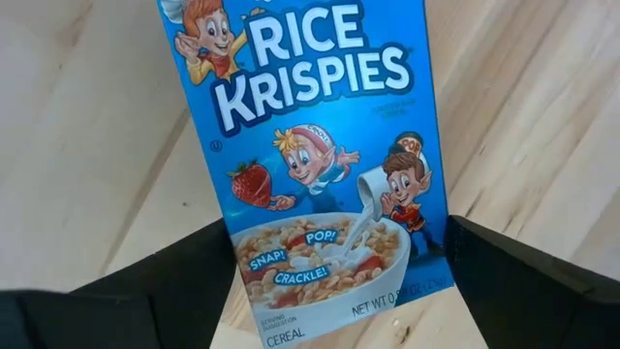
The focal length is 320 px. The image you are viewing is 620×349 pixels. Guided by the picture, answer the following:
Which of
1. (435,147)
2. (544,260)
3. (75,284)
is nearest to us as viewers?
(544,260)

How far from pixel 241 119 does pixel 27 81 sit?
8.3cm

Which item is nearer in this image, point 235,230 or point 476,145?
point 235,230

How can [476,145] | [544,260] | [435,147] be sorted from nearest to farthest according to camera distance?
1. [544,260]
2. [435,147]
3. [476,145]

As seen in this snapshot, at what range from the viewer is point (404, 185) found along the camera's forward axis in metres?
0.092

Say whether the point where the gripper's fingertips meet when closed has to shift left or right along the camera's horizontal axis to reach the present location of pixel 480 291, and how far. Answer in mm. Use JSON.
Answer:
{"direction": "right", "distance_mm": 35}

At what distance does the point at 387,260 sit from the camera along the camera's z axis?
0.311ft

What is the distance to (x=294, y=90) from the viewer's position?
0.269ft

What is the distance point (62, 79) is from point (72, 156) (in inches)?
1.06

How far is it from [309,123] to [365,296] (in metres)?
0.054

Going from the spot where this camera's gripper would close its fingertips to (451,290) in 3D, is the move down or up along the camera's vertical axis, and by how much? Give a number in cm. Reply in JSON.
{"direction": "down", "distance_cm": 4.2}

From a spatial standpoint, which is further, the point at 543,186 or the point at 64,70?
the point at 543,186

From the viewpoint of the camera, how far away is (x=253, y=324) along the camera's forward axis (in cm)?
14.3

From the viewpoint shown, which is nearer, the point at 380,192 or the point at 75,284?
the point at 380,192

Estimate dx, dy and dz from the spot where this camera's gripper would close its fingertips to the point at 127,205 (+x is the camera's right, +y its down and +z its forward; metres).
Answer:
(-0.083, -0.007, 0.011)

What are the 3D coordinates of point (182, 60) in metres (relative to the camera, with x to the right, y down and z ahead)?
(-0.032, -0.029, 0.077)

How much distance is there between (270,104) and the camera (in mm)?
81

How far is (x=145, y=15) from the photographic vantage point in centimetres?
10.8

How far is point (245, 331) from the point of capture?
14.3cm

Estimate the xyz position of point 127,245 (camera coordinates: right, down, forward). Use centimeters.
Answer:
(-7.4, 2.8, 12.3)

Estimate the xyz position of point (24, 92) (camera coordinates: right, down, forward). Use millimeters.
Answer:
(-98, -28, 105)

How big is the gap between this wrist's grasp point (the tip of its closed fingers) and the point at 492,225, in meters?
0.097

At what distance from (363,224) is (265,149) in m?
0.035

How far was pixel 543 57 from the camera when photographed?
0.145 meters

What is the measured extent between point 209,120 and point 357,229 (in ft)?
0.166

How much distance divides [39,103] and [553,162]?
22.6 centimetres

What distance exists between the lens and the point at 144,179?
0.119 meters
